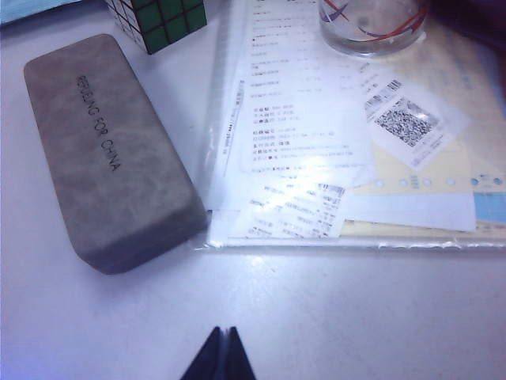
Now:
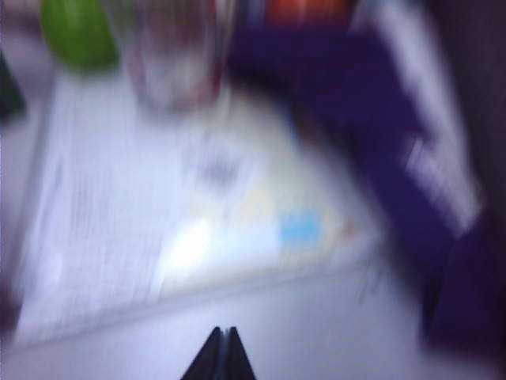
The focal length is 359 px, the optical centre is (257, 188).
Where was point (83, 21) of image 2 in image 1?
out of view
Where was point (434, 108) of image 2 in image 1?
out of view
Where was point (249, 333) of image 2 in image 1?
[426, 299]
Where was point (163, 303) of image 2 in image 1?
[339, 246]
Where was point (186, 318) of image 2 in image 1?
[361, 267]
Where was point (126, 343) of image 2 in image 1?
[303, 276]
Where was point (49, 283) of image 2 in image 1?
[235, 201]
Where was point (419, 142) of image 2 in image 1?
out of view
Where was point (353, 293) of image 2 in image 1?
out of view
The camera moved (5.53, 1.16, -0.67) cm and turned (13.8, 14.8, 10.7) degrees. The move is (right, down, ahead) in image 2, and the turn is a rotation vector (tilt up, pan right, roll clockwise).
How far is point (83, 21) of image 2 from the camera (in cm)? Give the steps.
In image 1: out of view, so can't triangulate
Depth by eye ≈ 29.9 cm
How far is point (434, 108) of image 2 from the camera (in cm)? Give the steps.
In image 1: out of view, so can't triangulate
Depth by eye ≈ 23.4 cm
